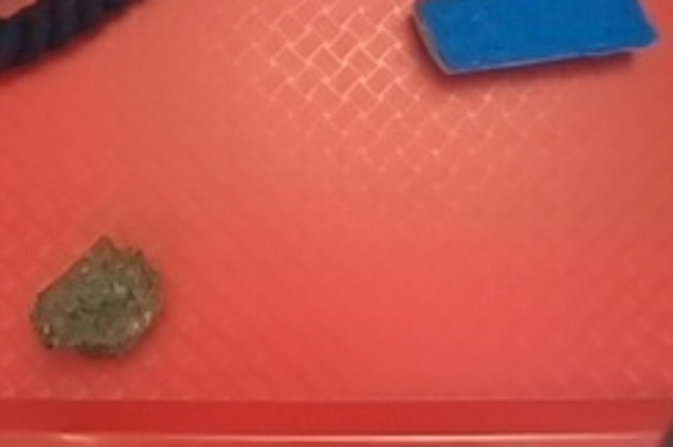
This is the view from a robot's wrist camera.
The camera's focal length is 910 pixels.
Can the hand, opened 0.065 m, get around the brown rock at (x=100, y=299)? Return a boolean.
True

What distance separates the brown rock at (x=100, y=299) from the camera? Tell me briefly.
Relative to the camera, the brown rock at (x=100, y=299) sits at a depth of 26.8 cm.

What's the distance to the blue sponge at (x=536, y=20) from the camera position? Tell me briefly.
Seen from the camera, the blue sponge at (x=536, y=20) lies at a depth of 28.8 cm.

